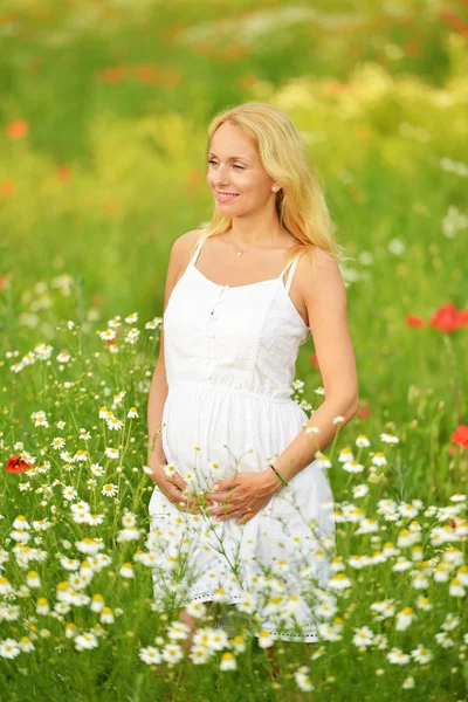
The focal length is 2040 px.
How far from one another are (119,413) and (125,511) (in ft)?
2.88

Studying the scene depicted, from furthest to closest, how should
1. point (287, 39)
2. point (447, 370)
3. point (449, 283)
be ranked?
point (287, 39) → point (449, 283) → point (447, 370)

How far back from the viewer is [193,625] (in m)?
4.47

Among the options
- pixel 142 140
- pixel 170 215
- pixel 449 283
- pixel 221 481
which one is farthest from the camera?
pixel 142 140

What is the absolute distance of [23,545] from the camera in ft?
14.5

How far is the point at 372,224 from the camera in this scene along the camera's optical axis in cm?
1212

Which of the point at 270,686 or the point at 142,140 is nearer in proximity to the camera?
the point at 270,686

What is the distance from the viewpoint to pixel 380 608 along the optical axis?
13.2ft

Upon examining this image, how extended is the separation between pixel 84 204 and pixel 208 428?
9.77 meters

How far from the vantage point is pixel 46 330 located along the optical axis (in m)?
9.71

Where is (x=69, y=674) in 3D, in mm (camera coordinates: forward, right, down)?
(4439, -357, 703)

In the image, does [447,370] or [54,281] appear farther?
[54,281]

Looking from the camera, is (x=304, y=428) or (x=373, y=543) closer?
(x=373, y=543)

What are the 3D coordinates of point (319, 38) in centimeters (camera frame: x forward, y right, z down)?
(2498, 105, -383)

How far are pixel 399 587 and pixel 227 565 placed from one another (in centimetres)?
90

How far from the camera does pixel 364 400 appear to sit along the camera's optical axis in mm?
8648

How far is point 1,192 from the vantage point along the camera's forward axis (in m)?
14.1

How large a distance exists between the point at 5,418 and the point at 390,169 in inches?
316

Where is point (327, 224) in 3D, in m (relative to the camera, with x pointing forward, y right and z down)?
(5.40, 0.25, -0.34)

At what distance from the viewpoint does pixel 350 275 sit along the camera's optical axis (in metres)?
10.5

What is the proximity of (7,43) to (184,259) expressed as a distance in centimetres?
2124

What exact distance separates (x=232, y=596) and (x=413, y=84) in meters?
12.5

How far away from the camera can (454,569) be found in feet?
15.3
